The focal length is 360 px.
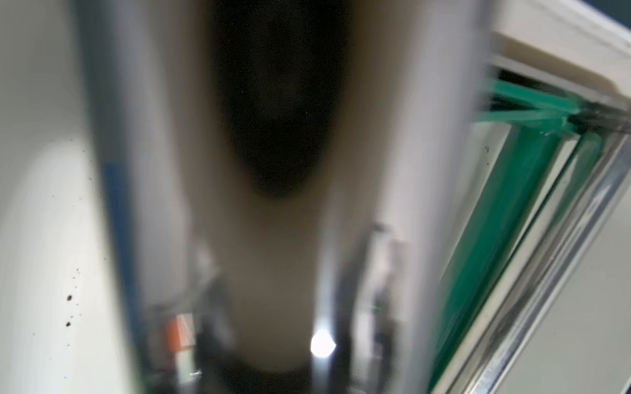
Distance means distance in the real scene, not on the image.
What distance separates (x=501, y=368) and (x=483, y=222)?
61 mm

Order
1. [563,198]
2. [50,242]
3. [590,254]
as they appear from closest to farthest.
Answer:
[50,242], [563,198], [590,254]

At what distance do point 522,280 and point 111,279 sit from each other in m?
0.169

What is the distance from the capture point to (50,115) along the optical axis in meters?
0.105

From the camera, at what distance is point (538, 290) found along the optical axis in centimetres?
16.4

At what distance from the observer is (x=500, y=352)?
169 mm

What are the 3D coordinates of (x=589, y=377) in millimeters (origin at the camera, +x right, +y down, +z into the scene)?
(122, 78, 180)

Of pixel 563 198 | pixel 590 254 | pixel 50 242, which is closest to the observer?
pixel 50 242

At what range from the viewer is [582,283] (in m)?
0.184

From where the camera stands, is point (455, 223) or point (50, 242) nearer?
point (50, 242)

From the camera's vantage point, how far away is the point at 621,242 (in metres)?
0.175

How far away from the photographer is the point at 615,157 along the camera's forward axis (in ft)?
0.509

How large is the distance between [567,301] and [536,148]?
0.072m

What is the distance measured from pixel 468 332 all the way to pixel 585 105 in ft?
0.323

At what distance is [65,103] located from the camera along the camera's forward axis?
0.107 metres

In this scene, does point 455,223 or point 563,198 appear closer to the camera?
point 563,198

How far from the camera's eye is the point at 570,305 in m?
0.187

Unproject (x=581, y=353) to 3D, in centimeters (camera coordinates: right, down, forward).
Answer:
(12.0, 6.8, 18.3)

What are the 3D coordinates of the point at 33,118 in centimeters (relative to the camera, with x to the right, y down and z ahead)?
(-9.0, -2.3, 10.3)

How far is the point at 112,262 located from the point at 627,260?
21.3cm

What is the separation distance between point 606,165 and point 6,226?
22.1cm

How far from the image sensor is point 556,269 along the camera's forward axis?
0.162m
